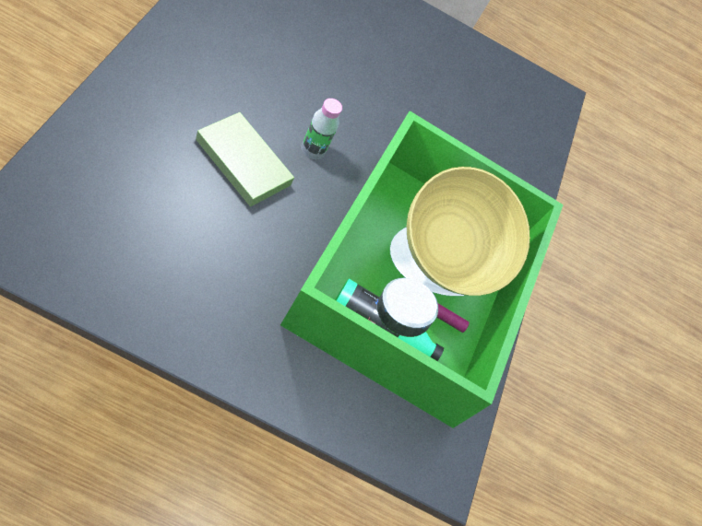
3D dist the bottle @ (322,130) to the cylinder @ (452,319) (meters)	0.369
the box @ (244,158) distance from the can @ (407,307) (meters)	0.364
the can @ (407,307) depth estimate (meters)	1.010
